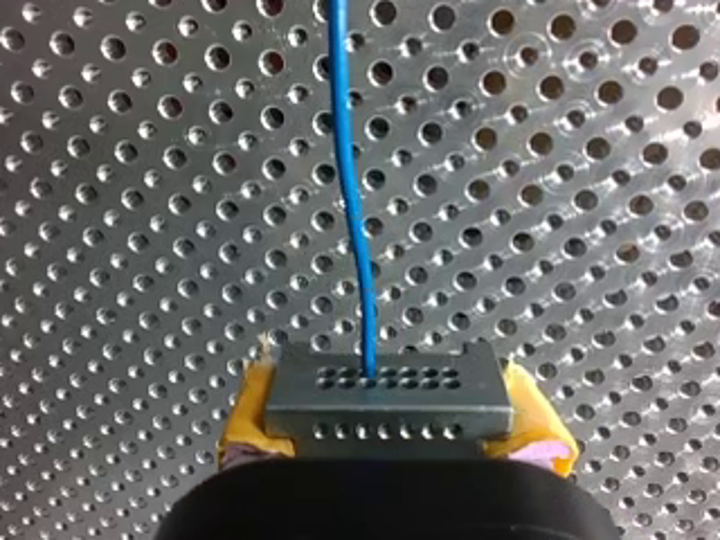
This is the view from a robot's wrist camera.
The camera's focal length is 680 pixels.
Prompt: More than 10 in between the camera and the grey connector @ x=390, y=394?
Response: no

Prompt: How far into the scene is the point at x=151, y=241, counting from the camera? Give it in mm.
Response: 293 mm

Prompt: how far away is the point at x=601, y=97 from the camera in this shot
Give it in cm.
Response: 24 cm

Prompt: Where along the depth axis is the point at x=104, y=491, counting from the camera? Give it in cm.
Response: 37 cm

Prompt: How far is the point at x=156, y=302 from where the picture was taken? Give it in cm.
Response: 31 cm

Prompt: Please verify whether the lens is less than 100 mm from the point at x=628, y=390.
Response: no

